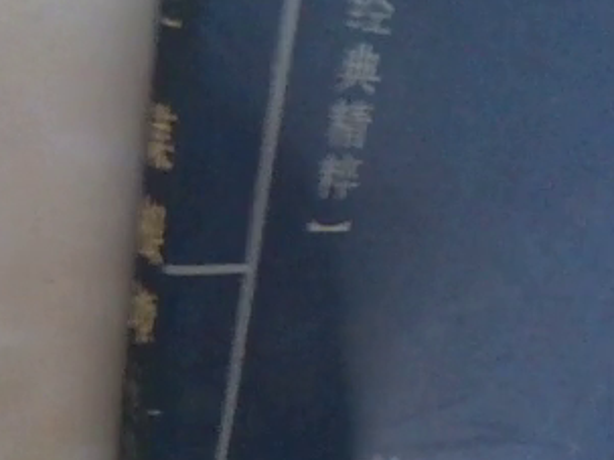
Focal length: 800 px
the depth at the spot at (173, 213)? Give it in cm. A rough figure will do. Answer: Looks like 8 centimeters.
